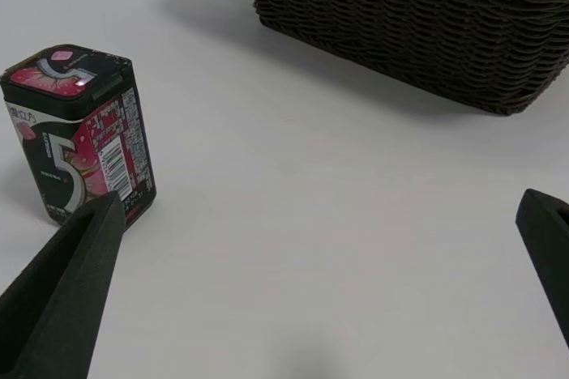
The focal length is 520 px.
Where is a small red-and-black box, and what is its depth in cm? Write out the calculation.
Location: (79, 135)
Edge pixels: (24, 151), (143, 125)
Size in the image = √((143 − 24)² + (151 − 125)²) = 122 px
Physical size ≈ 5.2 cm
Distance = focal length × physical size ÷ size in the image = 520 × 5.2 ÷ 122 = 22.2 cm
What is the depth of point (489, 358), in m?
0.211
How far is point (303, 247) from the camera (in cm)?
25.6
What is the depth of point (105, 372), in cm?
20.2
